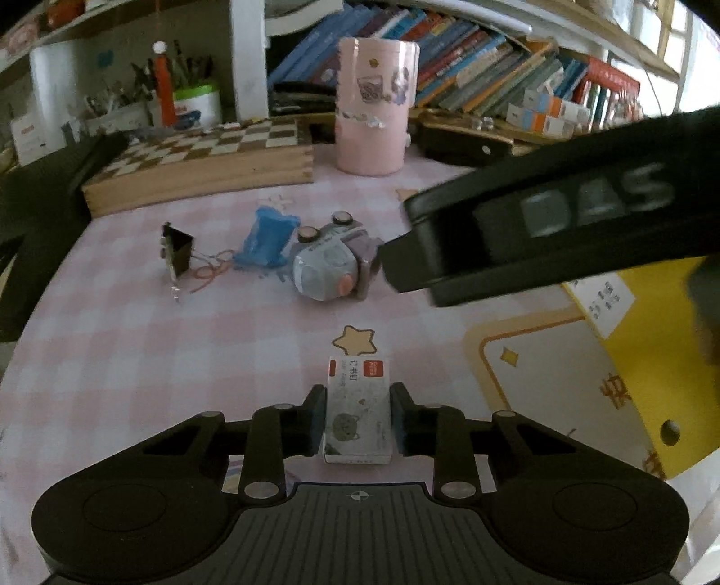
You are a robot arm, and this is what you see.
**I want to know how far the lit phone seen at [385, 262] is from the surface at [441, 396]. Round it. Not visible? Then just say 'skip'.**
skip

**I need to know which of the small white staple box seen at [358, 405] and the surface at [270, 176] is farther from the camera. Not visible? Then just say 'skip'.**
the surface at [270, 176]

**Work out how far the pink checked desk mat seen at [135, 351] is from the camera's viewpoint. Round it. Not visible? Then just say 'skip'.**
about 18 cm

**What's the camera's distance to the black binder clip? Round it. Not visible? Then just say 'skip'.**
about 22 cm

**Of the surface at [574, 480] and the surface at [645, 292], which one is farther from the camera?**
the surface at [645, 292]

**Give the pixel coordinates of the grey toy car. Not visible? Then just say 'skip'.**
[331, 266]

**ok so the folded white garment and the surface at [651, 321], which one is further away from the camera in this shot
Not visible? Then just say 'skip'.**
skip

